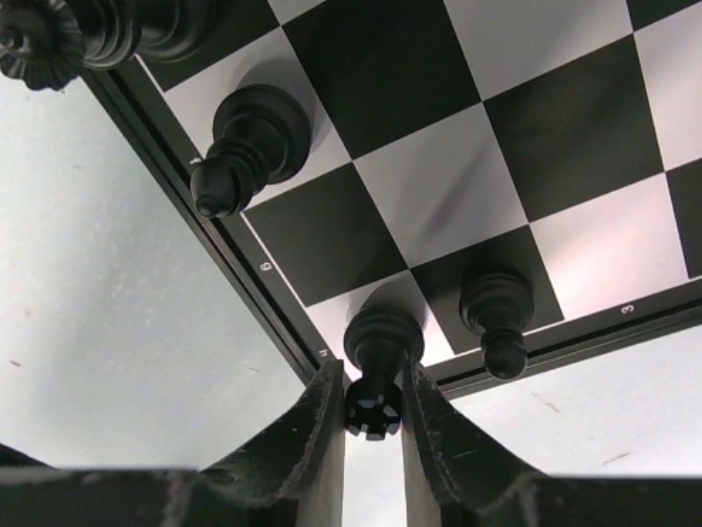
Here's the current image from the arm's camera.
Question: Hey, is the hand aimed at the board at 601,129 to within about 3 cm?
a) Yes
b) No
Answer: b

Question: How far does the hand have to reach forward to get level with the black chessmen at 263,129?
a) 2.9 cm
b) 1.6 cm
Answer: a

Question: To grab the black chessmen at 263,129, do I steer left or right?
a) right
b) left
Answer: b

